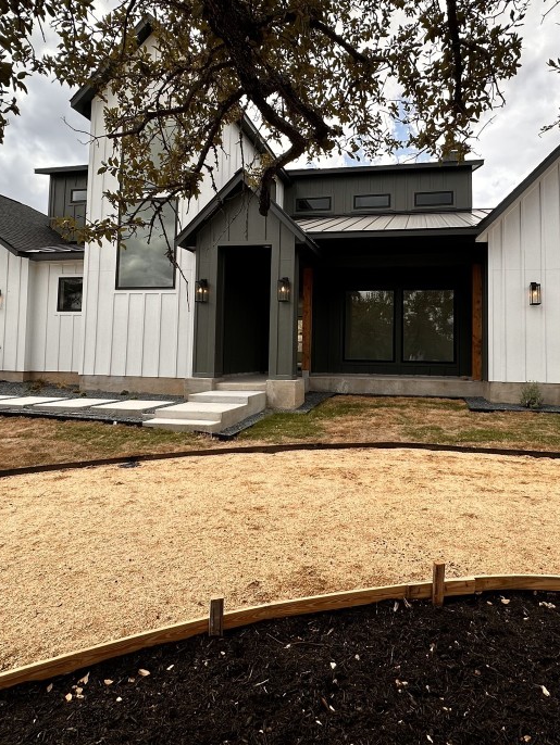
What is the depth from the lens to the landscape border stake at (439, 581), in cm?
199.2
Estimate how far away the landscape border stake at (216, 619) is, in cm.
177.4
